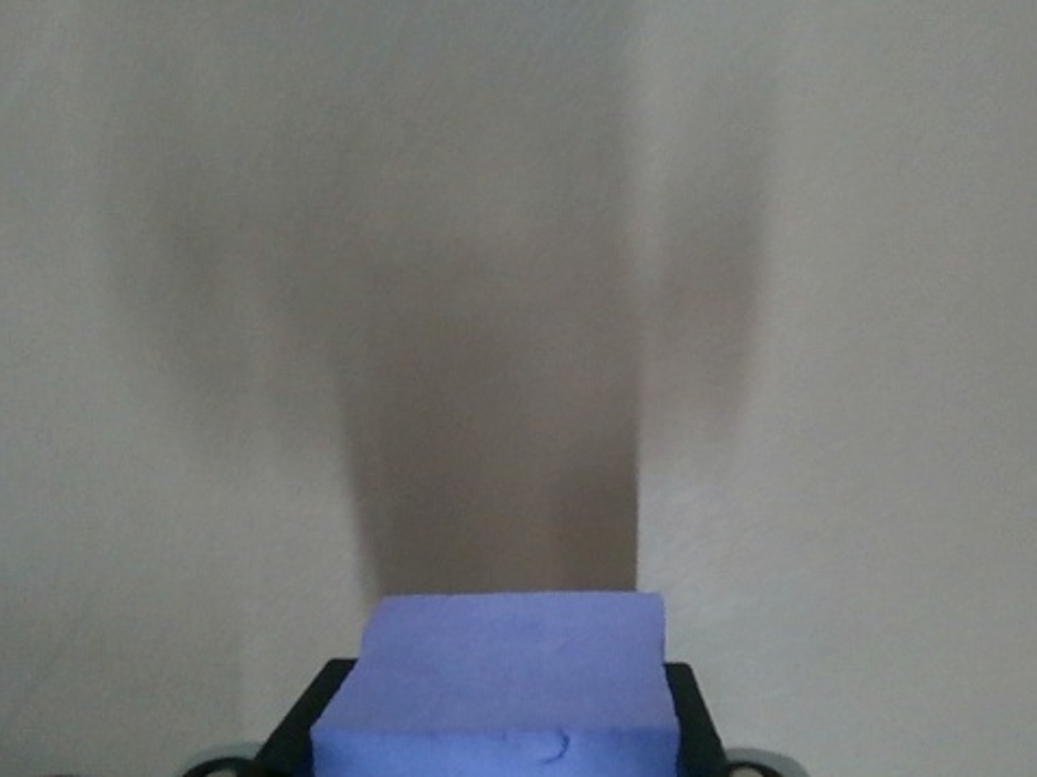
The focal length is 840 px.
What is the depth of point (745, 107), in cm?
18.1
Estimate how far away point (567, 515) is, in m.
0.204
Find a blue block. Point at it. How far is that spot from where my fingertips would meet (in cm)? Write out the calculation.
Where the fingertips would meet: at (507, 739), depth ≈ 16.4 cm
Blue block: at (497, 736), depth ≈ 12.5 cm
Ahead = object depth − fingertip depth = 12.5 − 16.4 = -3.9 cm
Right of the fingertips ≈ 0.1 cm
Down from the fingertips ≈ -1.5 cm
Total distance = √(ahead² + right² + down²) = √((-3.9)² + 0.1² + (-1.5)²) = 4.2 cm
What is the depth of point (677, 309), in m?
0.192
